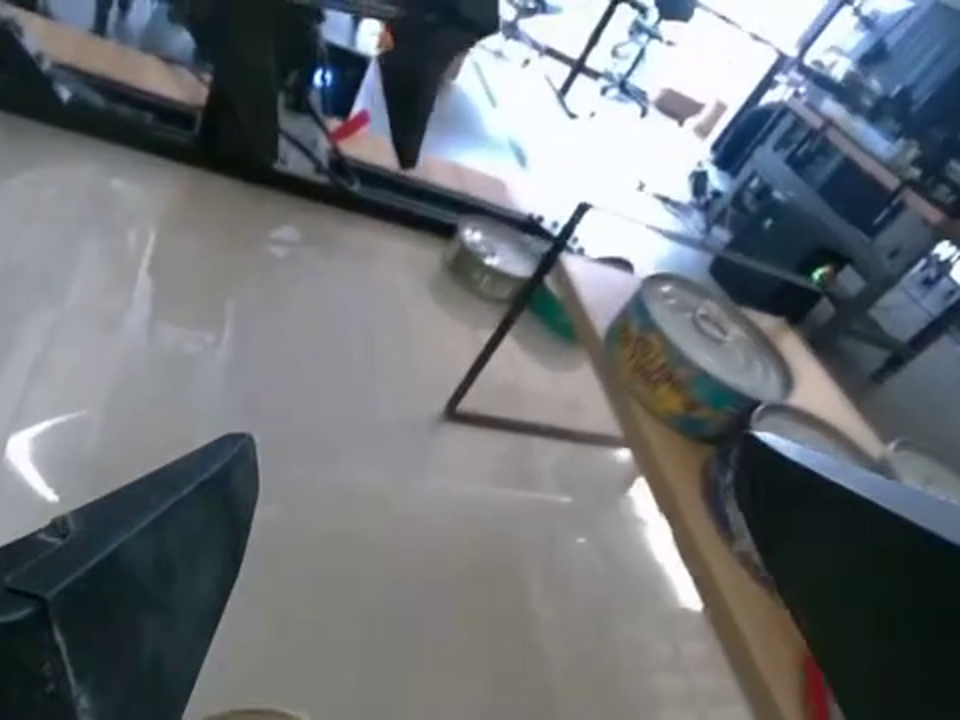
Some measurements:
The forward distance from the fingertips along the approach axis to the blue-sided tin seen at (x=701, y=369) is 16.7 centimetres.
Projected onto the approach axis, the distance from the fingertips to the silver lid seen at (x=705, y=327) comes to 20.5 centimetres.
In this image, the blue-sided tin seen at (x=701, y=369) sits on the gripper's right.
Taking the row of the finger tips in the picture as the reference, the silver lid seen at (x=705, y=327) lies above it.
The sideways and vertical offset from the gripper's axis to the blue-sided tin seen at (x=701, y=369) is 9.7 centimetres right and 4.7 centimetres down.
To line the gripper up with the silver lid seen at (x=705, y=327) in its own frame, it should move 11.1 centimetres right and 4.0 centimetres down.
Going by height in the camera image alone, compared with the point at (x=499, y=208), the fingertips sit lower.
